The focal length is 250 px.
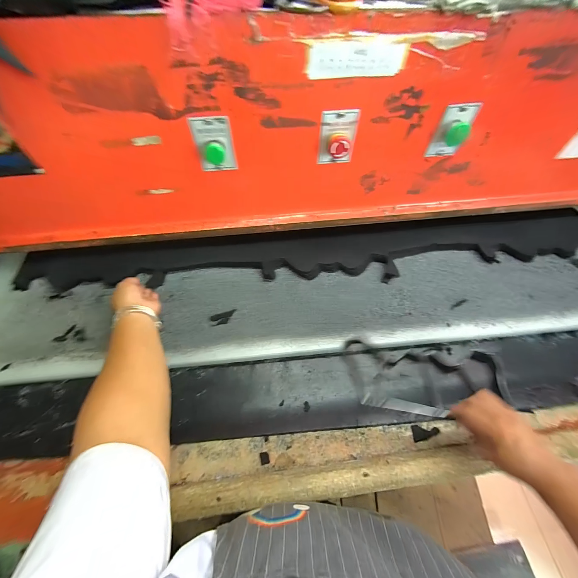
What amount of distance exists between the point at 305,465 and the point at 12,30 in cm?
69.8

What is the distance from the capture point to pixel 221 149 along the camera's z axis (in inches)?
16.81

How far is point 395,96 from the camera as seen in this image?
0.39m

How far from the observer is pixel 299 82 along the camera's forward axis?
363mm

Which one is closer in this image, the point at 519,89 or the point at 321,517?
the point at 321,517

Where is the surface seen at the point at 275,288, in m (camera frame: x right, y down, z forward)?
(-0.032, -0.001, 0.584)

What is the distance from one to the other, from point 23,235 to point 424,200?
0.86 m

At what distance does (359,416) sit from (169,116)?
1.961ft

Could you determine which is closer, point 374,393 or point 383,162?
point 374,393

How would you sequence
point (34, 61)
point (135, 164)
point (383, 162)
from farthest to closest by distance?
point (383, 162)
point (135, 164)
point (34, 61)

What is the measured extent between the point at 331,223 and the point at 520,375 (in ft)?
1.65

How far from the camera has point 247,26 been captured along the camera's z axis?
1.016 feet

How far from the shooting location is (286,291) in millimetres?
581

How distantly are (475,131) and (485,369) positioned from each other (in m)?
0.44

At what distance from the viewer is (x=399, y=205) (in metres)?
0.58

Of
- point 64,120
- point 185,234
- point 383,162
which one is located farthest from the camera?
point 185,234

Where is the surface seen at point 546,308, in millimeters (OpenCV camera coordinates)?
(575, 44, 559)

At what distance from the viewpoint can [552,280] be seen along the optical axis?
58.7 cm

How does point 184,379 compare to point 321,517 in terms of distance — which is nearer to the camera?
point 321,517

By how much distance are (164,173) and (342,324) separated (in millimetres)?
467

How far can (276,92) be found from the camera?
371mm

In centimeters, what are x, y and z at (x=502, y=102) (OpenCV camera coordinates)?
(35.5, -31.0, 41.7)

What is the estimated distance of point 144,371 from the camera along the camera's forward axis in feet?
1.13
